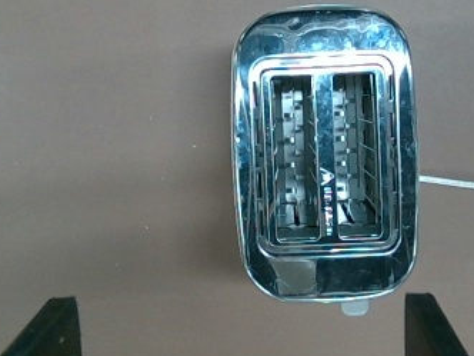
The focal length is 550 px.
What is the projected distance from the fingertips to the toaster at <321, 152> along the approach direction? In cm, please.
About 29.7 cm
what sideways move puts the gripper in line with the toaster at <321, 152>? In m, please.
Right 0.049 m
